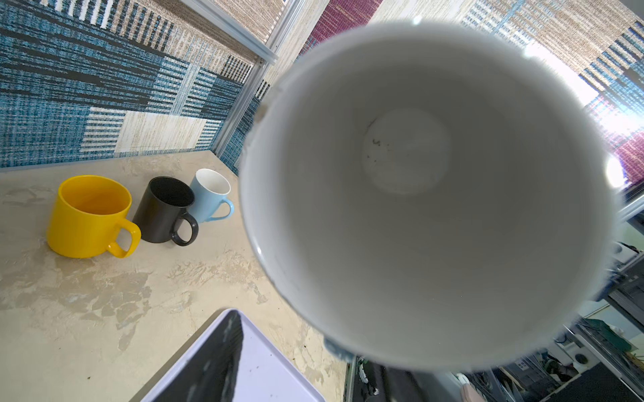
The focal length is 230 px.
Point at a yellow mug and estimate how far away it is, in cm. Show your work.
Position in the image: (89, 215)
Endpoints: (93, 175), (93, 256)
Apparent size = 256 − 175 = 81 px
Physical size ≈ 11.8 cm
Depth = focal length × physical size ÷ apparent size = 230 × 11.8 ÷ 81 = 33.5 cm
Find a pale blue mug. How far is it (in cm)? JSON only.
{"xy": [210, 194], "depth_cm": 49.0}
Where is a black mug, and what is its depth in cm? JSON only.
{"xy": [165, 208], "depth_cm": 39.6}
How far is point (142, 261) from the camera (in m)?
0.400
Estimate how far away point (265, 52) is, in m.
0.683
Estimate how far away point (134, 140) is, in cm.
57.2
